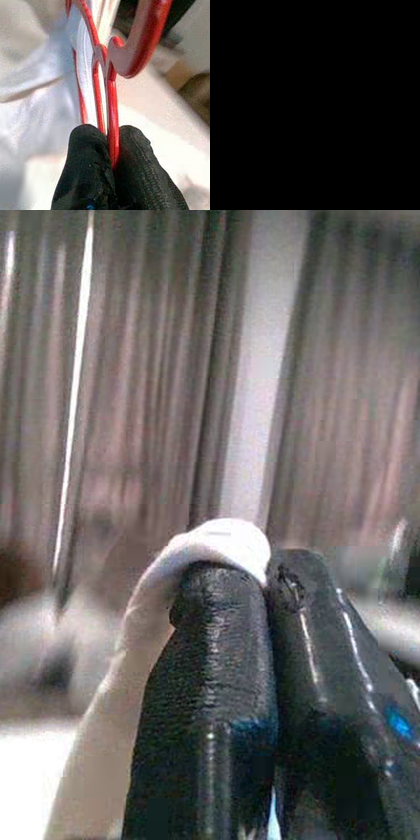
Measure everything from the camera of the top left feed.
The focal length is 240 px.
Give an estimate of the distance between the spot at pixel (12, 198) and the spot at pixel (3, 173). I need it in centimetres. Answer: 2.5 cm.
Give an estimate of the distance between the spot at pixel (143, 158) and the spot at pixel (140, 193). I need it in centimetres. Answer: 1.2 cm.
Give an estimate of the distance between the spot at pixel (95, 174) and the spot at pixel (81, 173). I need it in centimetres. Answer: 0.4 cm.
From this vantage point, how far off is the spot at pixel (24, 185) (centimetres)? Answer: 21.5 cm.
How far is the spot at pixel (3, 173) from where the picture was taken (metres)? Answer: 0.211 m.
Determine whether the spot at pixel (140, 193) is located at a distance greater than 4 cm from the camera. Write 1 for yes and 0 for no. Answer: 1
